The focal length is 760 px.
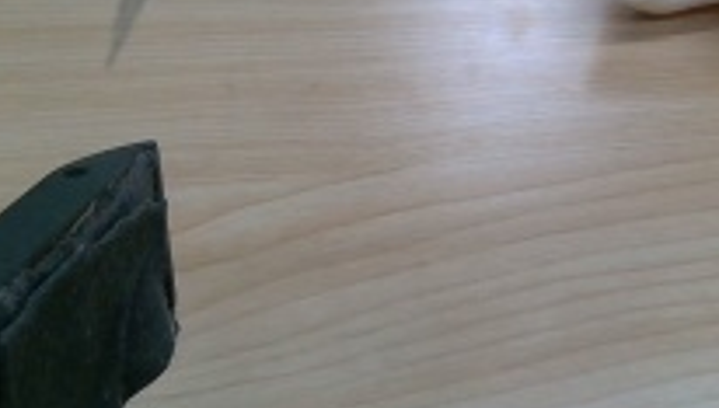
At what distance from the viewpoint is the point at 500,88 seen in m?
0.208

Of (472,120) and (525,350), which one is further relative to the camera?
(472,120)

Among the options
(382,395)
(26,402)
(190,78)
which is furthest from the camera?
(190,78)

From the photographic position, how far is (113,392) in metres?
0.084

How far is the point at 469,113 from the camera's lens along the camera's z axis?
0.662 ft

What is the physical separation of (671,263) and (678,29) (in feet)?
0.309

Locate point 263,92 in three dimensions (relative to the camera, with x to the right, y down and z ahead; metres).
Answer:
(-0.026, -0.031, 0.210)

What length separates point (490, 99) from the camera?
0.673 feet

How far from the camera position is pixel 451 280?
16.5 centimetres

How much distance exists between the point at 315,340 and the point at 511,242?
0.050 m

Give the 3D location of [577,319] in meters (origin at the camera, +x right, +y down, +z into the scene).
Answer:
(0.046, 0.024, 0.158)

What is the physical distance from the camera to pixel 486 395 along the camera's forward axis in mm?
147

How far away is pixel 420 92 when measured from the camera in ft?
0.683

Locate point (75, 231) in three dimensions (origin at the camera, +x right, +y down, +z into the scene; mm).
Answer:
(-28, 3, 77)

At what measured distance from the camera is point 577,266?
6.55 inches

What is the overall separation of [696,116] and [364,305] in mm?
107

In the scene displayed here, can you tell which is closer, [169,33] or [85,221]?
[85,221]

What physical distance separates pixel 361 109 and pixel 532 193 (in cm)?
5.2

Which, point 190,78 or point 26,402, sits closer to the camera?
point 26,402

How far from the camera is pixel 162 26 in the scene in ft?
0.761

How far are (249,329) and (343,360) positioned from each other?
0.069ft

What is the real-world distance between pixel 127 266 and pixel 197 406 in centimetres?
7.1

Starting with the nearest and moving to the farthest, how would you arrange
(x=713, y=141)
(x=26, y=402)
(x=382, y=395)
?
(x=26, y=402)
(x=382, y=395)
(x=713, y=141)
